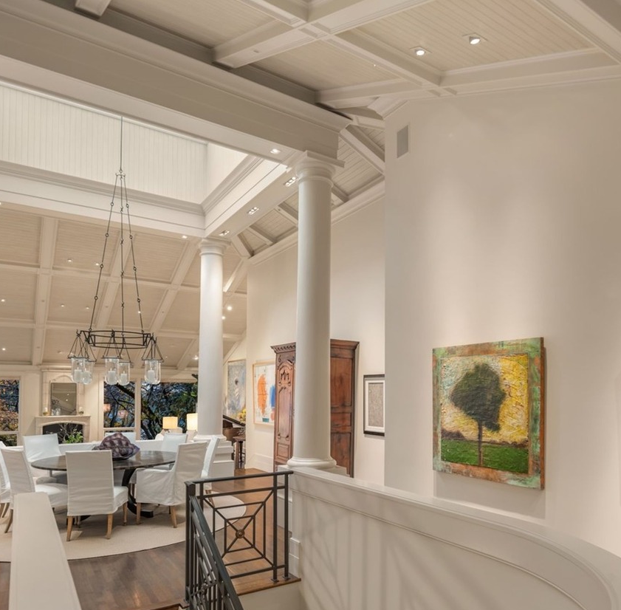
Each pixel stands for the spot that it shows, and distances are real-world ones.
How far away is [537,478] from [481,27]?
10.3 feet

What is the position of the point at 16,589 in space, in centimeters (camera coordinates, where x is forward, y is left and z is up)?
(160, 76, -74)

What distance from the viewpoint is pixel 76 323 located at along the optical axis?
13990 millimetres

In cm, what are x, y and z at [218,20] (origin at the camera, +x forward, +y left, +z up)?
(448, 66, 208)

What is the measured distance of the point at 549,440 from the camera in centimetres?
425

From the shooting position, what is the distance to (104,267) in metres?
11.8

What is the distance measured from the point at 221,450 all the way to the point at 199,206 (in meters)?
3.91

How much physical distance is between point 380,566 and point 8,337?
1236 cm

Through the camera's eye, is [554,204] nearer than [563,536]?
No

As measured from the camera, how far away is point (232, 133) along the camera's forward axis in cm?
542

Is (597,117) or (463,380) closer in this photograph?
(597,117)

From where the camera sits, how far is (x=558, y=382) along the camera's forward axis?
13.8 ft

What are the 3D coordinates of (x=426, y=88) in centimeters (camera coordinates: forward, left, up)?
(473, -92, 171)

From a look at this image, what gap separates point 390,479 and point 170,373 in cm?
1167

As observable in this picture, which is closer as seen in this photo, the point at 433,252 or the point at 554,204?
the point at 554,204

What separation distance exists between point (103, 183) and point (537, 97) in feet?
21.8

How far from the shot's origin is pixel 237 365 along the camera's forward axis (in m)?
14.1

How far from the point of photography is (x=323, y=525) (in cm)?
475

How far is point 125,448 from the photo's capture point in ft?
24.3

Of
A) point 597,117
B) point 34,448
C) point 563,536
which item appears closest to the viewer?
point 563,536

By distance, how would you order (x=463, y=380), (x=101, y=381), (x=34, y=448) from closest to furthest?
(x=463, y=380)
(x=34, y=448)
(x=101, y=381)

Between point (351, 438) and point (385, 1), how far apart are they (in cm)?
591

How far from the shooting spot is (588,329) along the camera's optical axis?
13.3 ft
